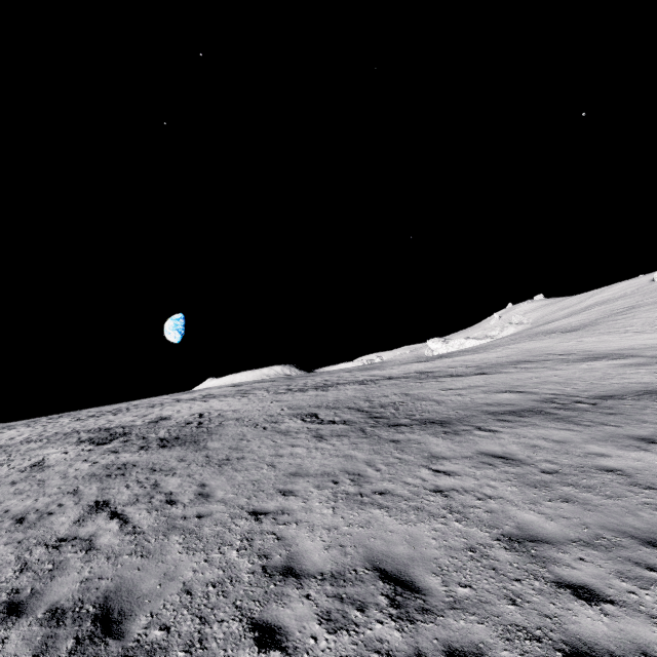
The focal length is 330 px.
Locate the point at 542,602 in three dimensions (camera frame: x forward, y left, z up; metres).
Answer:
(4.25, -2.77, -3.54)

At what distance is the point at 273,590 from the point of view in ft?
16.1

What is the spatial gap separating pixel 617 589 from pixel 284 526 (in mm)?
5287

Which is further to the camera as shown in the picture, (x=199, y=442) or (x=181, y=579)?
(x=199, y=442)

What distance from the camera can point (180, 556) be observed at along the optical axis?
598 cm

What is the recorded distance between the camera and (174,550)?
20.3 feet

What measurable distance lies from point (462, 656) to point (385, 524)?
280 cm

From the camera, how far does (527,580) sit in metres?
4.63

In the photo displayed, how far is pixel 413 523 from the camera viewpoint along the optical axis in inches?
249

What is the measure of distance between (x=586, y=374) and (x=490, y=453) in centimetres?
1538

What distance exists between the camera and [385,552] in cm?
552

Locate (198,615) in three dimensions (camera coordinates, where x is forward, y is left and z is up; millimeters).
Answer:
(4559, 1802, -3982)

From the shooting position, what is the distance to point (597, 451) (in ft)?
29.5

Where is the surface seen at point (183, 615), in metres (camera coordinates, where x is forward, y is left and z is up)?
(4.58, 2.03, -4.00)

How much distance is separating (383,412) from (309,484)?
8642 mm

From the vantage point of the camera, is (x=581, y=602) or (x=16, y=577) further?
(x=16, y=577)

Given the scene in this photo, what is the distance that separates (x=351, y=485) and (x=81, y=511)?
7.01 meters

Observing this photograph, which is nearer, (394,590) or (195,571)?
(394,590)

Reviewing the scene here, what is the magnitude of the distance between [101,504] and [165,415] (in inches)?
791

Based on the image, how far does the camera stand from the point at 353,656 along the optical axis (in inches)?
147

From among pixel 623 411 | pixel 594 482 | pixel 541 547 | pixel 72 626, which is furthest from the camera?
pixel 623 411

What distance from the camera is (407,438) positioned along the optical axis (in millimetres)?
11797

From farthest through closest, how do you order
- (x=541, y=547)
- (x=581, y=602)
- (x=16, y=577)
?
(x=16, y=577) > (x=541, y=547) > (x=581, y=602)
